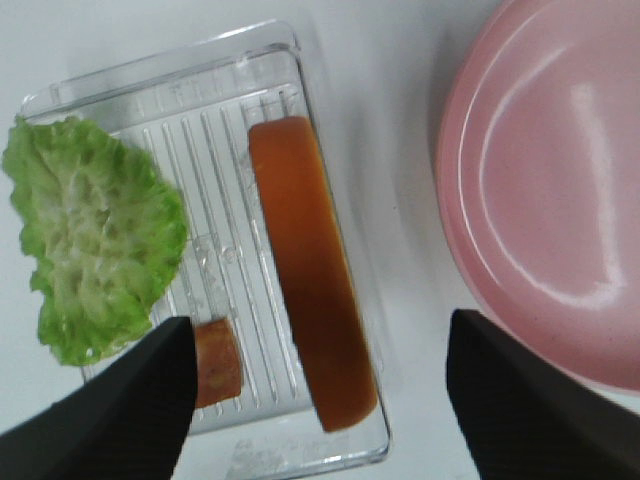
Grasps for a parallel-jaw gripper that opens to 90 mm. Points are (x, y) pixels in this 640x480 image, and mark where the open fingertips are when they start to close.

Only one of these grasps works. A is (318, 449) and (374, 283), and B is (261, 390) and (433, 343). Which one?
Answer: B

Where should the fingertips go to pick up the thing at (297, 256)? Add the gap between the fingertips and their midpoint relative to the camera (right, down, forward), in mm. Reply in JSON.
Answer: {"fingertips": [[260, 280], [385, 251]], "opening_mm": 41, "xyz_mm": [1, 15, 158]}

